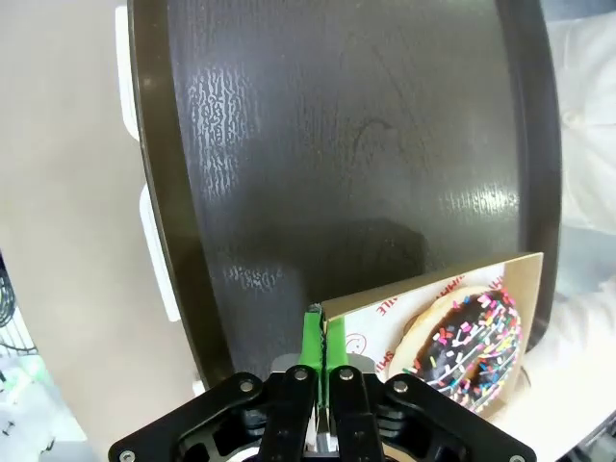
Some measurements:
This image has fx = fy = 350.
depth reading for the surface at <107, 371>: 16.6 in
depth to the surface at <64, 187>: 14.0 in
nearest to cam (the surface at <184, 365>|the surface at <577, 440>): the surface at <184, 365>
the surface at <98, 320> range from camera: 15.8 in
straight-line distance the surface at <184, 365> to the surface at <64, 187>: 11.3 in
